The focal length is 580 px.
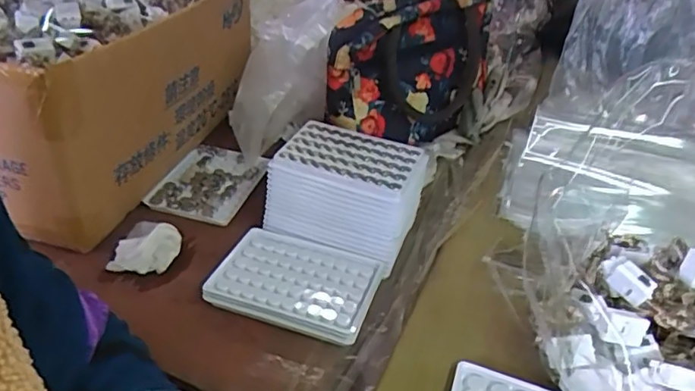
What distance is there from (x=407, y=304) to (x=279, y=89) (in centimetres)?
28.2

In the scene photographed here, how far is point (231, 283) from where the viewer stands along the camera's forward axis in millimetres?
476

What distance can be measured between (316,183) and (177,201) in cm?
15.7

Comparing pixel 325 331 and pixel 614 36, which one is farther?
pixel 614 36

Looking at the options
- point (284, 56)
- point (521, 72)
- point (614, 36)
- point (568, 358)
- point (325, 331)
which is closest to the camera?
point (568, 358)

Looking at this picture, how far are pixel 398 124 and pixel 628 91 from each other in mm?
293

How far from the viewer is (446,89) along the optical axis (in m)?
0.664

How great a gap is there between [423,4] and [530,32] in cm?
29.6

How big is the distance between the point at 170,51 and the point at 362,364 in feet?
1.148

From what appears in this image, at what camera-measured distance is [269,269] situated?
19.40 inches

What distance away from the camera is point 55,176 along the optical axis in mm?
455

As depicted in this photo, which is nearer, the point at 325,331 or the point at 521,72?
the point at 325,331

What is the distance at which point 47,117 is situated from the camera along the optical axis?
17.03 inches

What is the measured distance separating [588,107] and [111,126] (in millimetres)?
581

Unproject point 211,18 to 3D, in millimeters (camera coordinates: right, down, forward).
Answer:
(-151, -197, 641)

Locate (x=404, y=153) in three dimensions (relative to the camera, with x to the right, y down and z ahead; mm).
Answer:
(52, -39, 535)

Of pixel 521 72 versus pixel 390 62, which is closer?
pixel 390 62

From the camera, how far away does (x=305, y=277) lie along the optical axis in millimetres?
486

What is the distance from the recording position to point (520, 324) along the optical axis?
42.2 centimetres

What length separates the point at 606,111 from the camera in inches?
28.97

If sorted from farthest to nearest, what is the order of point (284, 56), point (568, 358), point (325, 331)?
1. point (284, 56)
2. point (325, 331)
3. point (568, 358)

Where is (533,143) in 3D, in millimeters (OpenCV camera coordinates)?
(196, -55, 606)

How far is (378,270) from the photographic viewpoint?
507 millimetres
